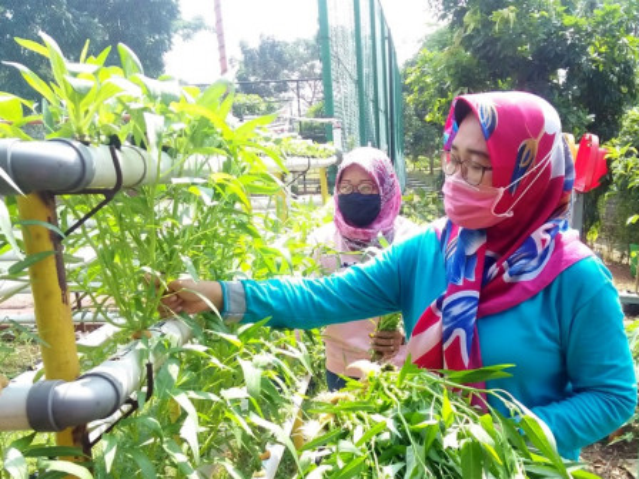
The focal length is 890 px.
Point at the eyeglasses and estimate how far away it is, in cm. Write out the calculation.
Location: (467, 168)
Edge pixels: (442, 160), (482, 176)
Size in pixels = sqrt((482 - 442)^2 + (176 - 160)^2) = 43 px
Physical size ≈ 8.1 cm
Distance = focal length * physical size / size in pixels = 890 * 8.1 / 43 = 167.7 cm
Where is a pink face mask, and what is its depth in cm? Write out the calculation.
Location: (472, 204)
Edge pixels: (442, 191), (511, 215)
Size in pixels = sqrt((511 - 442)^2 + (215 - 191)^2) = 73 px
Physical size ≈ 13.6 cm
Distance = focal length * physical size / size in pixels = 890 * 13.6 / 73 = 165.8 cm
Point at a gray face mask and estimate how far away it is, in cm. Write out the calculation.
Location: (360, 208)
Edge pixels: (338, 207), (381, 207)
Size in pixels = 381 - 338 = 43 px
Physical size ≈ 11.8 cm
Distance = focal length * physical size / size in pixels = 890 * 11.8 / 43 = 244.2 cm
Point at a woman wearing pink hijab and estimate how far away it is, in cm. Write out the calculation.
Location: (485, 280)
Edge pixels: (173, 284), (622, 314)
Size in pixels = sqrt((622 - 173)^2 + (314 - 284)^2) = 450 px
Physical size ≈ 83.3 cm
Distance = focal length * physical size / size in pixels = 890 * 83.3 / 450 = 164.7 cm
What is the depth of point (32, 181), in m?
1.12
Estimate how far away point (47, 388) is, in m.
1.14
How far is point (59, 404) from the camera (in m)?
1.12
